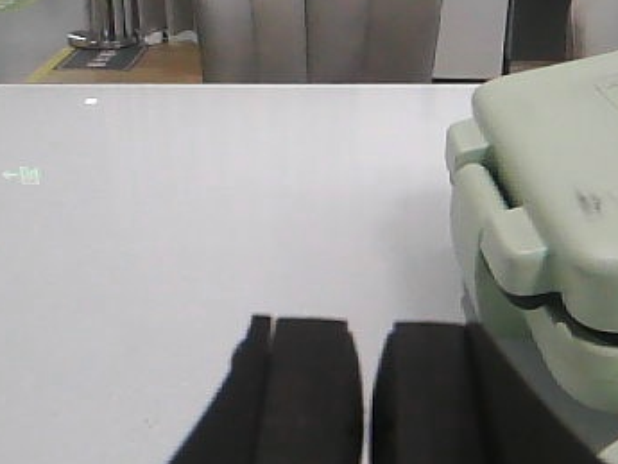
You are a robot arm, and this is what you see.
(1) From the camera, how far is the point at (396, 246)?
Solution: approx. 57.4 centimetres
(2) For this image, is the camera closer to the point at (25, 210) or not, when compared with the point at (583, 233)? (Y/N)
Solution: N
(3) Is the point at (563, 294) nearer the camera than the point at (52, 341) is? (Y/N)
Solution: Y
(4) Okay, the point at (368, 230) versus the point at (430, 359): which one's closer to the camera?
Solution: the point at (430, 359)
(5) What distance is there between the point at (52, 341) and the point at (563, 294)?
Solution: approx. 26.8 centimetres
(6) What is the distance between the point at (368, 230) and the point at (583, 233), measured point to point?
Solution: approx. 24.3 centimetres
